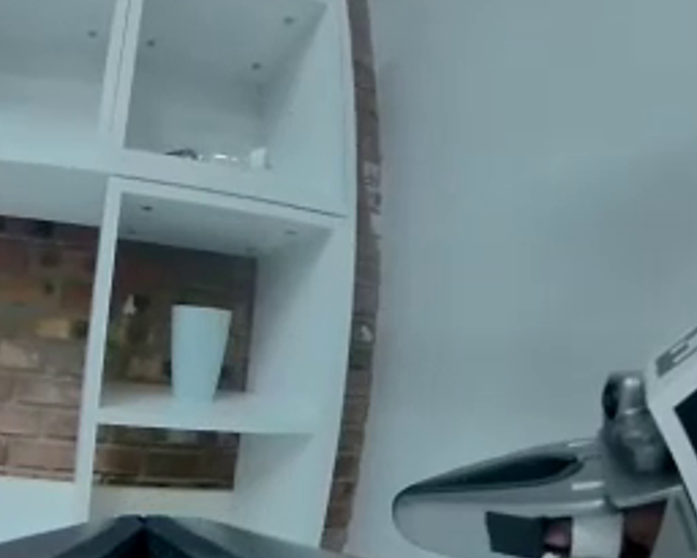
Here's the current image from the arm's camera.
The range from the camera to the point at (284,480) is 522 millimeters.
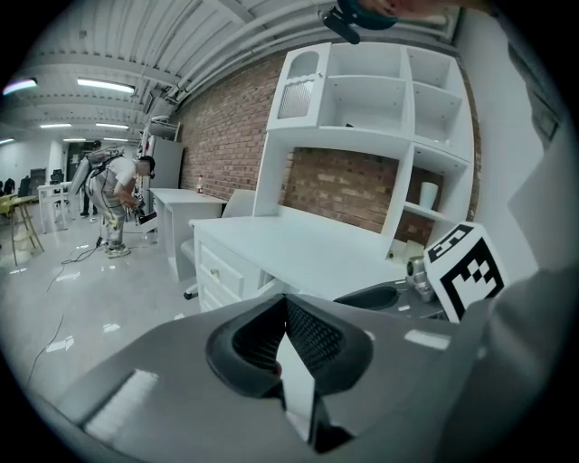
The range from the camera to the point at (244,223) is 634 millimeters.
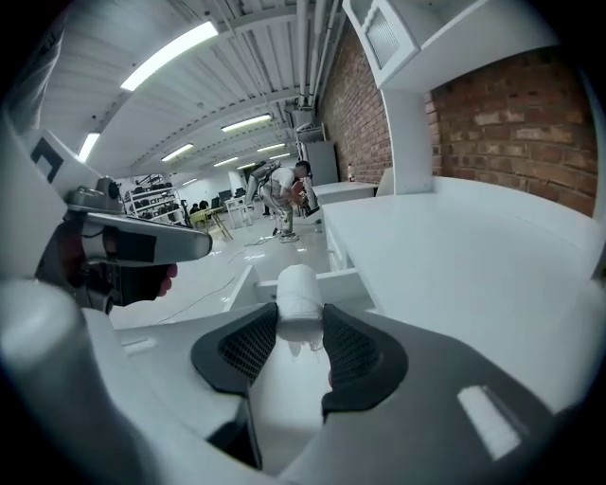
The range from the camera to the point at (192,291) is 1493 millimeters.
